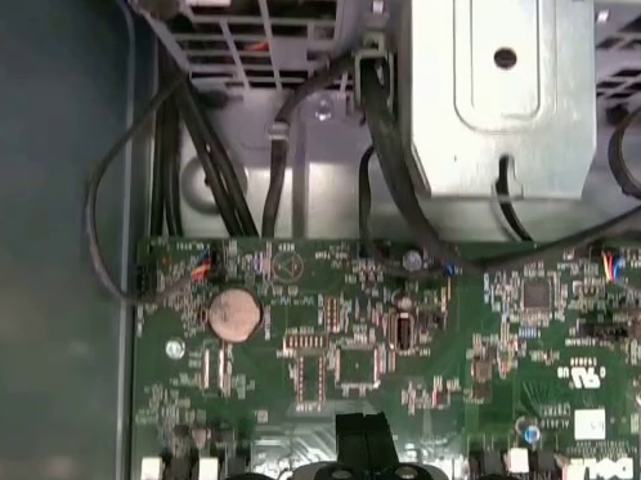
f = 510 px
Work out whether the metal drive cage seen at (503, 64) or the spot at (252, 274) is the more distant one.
The spot at (252, 274)

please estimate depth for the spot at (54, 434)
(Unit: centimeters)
Approx. 14.9cm

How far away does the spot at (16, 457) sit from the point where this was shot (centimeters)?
Approx. 12.9cm

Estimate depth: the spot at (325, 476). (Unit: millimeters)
Approx. 109mm

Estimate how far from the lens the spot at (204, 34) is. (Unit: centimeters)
Approx. 15.9cm

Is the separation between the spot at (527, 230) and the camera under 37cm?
Yes

